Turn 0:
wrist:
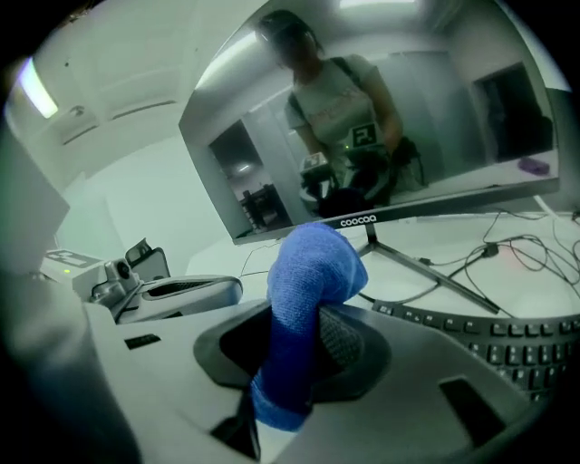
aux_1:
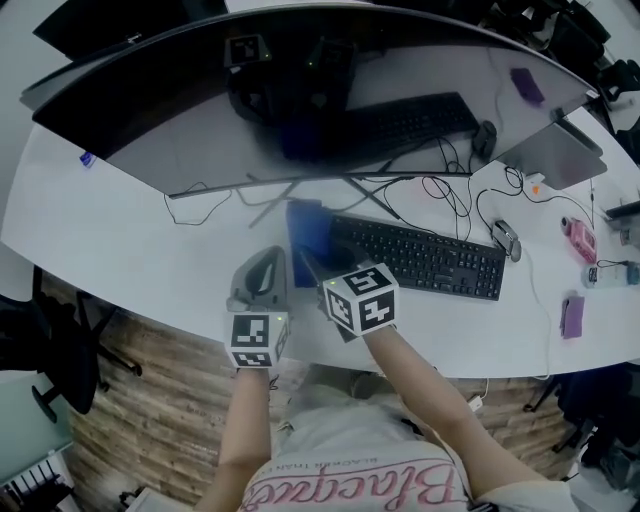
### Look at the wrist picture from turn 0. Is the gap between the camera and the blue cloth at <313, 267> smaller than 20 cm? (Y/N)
Y

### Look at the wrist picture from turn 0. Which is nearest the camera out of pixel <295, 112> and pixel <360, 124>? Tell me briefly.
That's pixel <360, 124>.

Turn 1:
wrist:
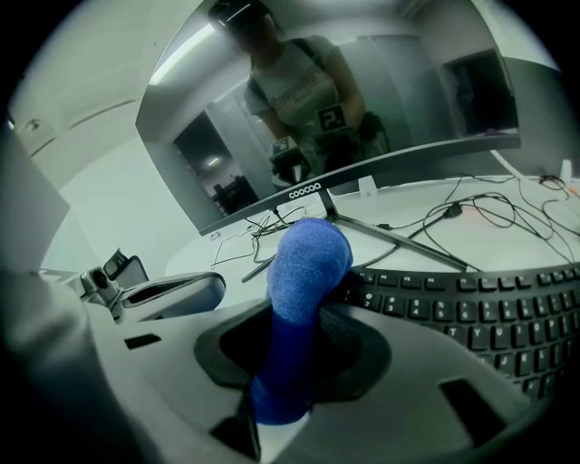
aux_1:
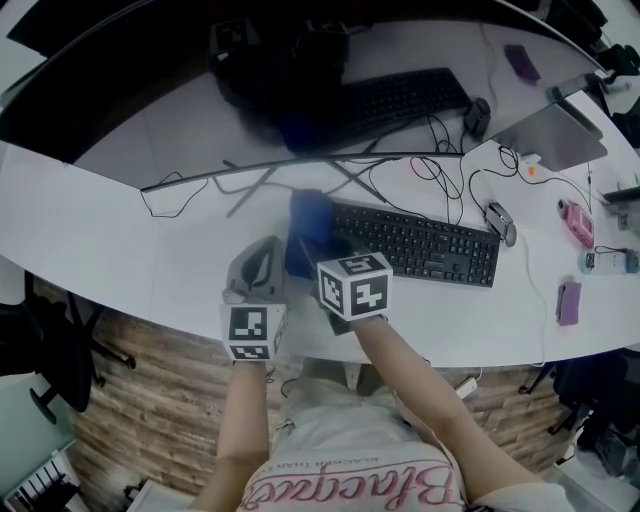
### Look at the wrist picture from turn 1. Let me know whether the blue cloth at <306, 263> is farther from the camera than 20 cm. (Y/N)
N

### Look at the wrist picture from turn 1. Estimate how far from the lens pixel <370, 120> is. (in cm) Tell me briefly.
10.5 cm from the camera.

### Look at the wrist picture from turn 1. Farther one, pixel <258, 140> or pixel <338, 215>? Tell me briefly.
Pixel <338, 215>.

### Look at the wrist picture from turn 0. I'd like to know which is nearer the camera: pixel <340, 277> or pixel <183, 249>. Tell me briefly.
Pixel <340, 277> is nearer the lens.

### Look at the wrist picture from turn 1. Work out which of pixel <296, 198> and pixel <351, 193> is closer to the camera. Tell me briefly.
Looks like pixel <296, 198>.

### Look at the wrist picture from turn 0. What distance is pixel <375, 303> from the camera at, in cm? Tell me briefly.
Around 13.9 cm.

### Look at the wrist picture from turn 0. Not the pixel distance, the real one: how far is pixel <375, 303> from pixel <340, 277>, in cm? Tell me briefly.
Straight line: 9.9 cm.

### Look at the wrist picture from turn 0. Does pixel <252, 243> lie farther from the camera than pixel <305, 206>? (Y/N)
Y

